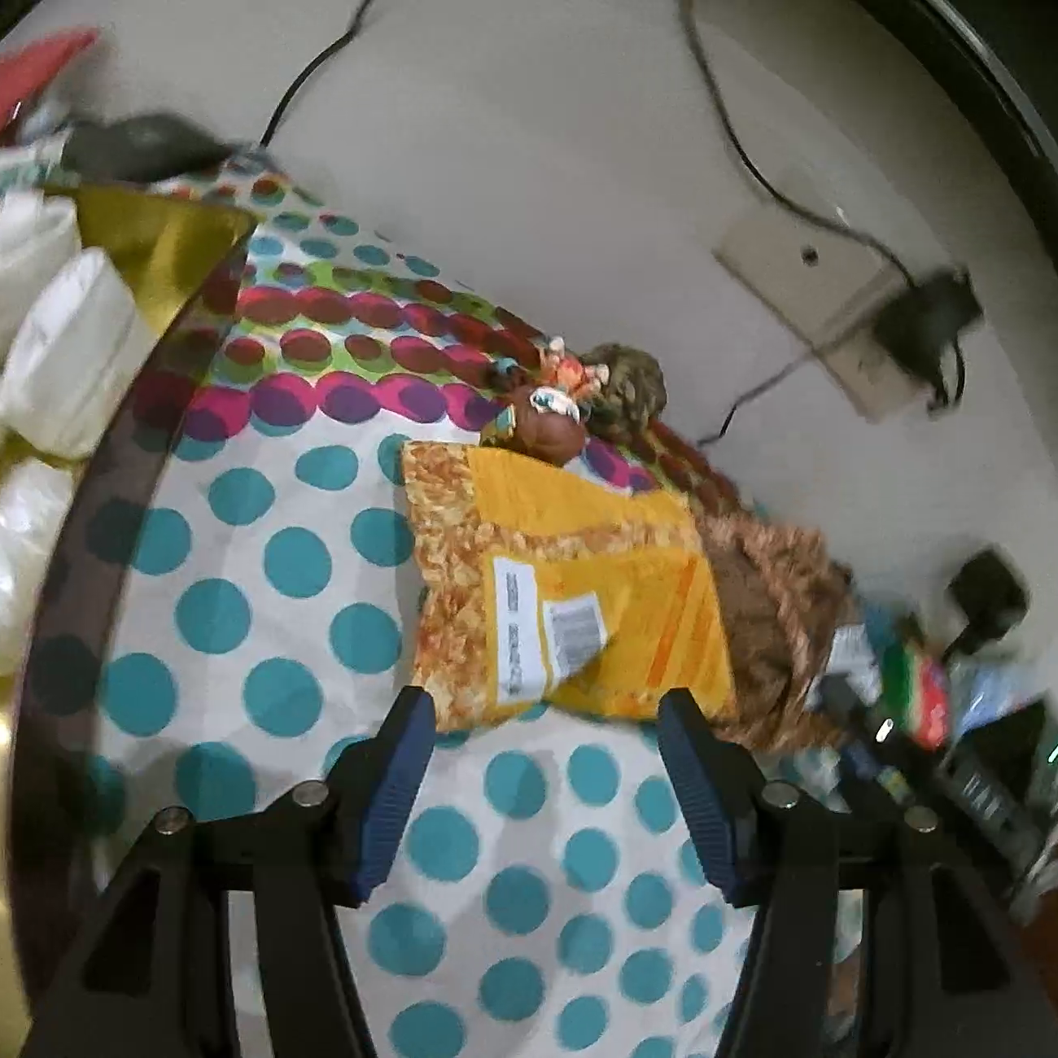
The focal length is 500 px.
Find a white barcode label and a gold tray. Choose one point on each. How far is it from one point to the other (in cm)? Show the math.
White barcode label: at (522, 677), depth ≈ 15.0 cm
Gold tray: at (179, 255), depth ≈ 14.0 cm
Gap in the image plane ≈ 22.4 cm
Depth gap = 15.0 − 14.0 = 1.0 cm
Total distance = √(gap in the image plane² + depth gap²) = √(22.4² + 1.0²) = 22.4 cm
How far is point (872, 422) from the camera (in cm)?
29.7
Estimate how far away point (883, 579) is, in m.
0.405
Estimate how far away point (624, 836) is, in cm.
17.0
